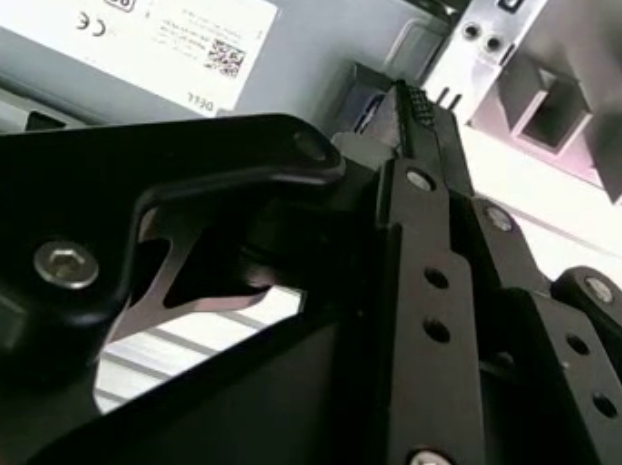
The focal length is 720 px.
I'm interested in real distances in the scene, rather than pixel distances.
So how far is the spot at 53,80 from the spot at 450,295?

~17.1 cm

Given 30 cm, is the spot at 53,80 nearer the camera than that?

Yes

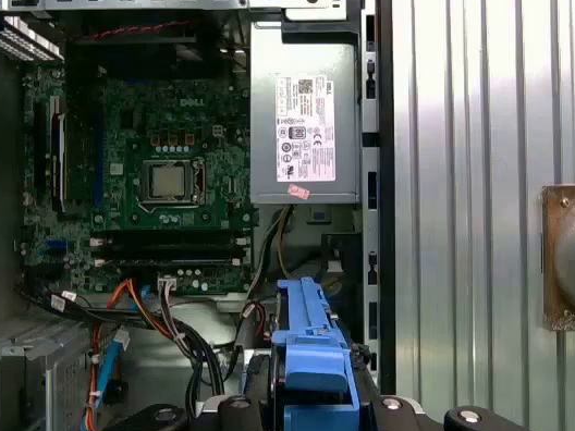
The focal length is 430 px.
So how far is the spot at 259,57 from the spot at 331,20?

~5.8 cm

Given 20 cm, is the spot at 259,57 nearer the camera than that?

No

